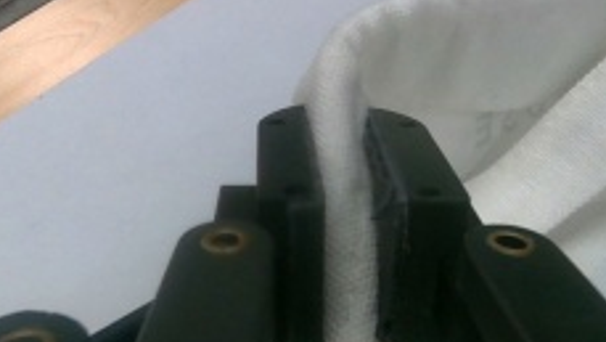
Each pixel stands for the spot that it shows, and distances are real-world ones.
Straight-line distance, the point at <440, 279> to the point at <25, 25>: 0.348 metres.
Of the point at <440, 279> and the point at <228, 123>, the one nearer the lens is the point at <440, 279>.
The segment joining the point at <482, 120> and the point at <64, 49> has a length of 0.266 metres.
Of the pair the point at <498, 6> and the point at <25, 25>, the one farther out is the point at <25, 25>.
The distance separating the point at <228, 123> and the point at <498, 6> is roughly 0.146 metres.
